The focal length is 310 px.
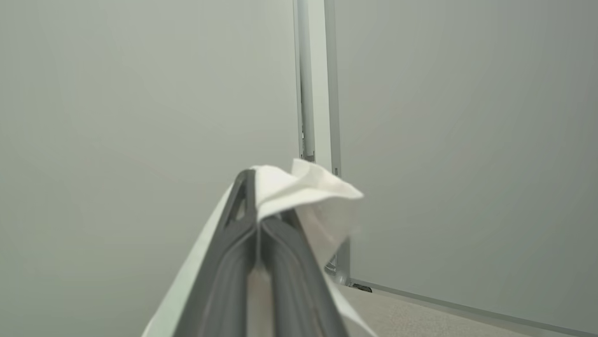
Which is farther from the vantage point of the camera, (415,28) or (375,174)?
(375,174)

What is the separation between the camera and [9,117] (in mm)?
393

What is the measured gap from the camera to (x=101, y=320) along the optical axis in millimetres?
533

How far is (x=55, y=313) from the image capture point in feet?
1.535

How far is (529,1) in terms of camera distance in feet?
2.020

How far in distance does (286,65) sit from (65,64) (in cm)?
50.7

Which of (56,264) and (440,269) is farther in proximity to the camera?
(440,269)

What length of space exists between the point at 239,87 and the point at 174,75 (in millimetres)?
159

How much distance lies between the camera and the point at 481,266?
2.683ft

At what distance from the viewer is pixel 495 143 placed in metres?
0.712

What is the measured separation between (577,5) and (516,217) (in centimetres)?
43.7

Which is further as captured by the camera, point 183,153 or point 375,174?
point 375,174

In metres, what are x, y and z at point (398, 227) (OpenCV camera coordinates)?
(0.280, 0.167, 0.915)

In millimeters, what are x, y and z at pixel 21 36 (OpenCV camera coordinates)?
(-405, -193, 393)

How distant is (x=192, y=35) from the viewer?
0.587 m

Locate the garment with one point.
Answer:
[318, 183]

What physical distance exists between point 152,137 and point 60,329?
36.4 cm

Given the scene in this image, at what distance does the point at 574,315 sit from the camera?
27.57 inches
